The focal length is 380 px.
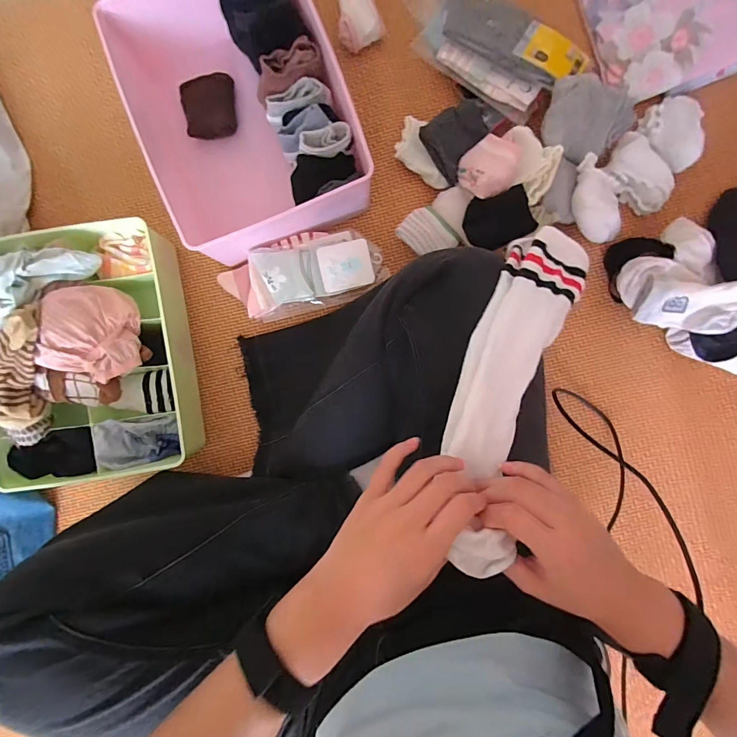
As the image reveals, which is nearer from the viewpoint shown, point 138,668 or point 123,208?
point 138,668

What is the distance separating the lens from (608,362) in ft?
1.692

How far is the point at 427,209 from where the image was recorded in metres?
0.485

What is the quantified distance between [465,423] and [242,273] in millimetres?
380

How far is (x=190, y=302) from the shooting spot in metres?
0.540

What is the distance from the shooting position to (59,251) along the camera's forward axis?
1.486 ft

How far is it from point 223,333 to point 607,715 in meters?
0.560

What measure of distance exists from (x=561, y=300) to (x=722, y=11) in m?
0.493

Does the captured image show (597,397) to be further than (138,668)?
Yes

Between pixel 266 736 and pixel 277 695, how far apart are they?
0.099 feet

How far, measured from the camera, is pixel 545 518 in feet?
0.840

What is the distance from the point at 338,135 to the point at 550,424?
18.46 inches

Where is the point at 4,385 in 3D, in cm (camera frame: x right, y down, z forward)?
(-43.0, 2.0, 44.3)

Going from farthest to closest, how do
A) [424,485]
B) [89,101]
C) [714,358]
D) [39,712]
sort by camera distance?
[89,101] → [714,358] → [39,712] → [424,485]

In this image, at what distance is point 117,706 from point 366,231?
0.573 metres

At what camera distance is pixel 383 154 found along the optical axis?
523 mm

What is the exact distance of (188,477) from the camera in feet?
1.624

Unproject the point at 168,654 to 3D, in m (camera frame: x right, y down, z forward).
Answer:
(-0.187, 0.267, 0.350)

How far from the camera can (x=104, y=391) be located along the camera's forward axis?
452 millimetres

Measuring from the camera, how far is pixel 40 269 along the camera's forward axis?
44.1 centimetres

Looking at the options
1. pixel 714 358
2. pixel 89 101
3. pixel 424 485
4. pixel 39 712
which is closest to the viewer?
pixel 424 485

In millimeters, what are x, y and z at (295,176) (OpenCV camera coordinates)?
(-92, -241, 470)

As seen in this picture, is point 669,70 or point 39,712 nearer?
point 39,712
